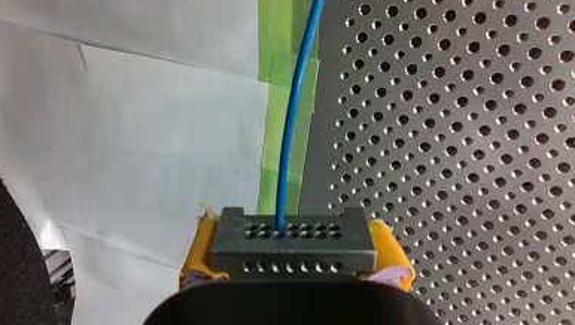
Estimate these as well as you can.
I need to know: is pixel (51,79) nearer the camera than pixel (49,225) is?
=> Yep
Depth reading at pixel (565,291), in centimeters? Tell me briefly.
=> The depth is 37.8 centimetres.
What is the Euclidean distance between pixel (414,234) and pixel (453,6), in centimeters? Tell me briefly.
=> It comes to 19.0 centimetres.
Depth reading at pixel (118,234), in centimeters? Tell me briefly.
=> It's about 54.3 centimetres away.
